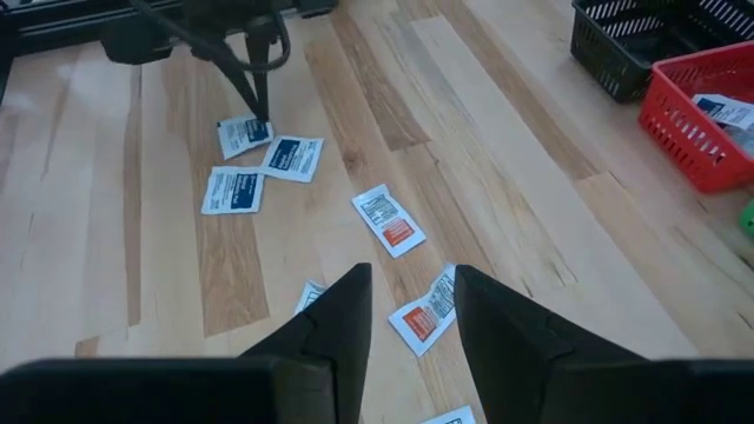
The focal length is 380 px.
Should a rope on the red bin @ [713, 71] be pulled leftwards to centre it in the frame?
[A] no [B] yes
B
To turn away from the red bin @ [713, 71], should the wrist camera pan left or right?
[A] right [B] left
B
